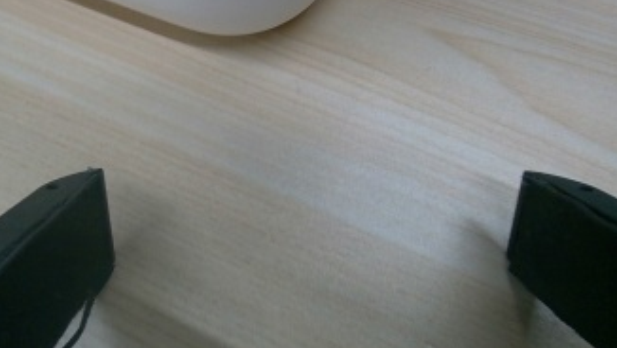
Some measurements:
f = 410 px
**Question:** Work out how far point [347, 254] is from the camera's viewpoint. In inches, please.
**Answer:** 4 inches, roughly.

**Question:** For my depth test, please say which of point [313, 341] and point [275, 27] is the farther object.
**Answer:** I'd go with point [275, 27].

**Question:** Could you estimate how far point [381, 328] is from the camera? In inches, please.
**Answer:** I'd estimate 4 inches.

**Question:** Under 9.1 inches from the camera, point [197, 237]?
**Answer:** Yes

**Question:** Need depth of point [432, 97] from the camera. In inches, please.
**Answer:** I'd say 5 inches.

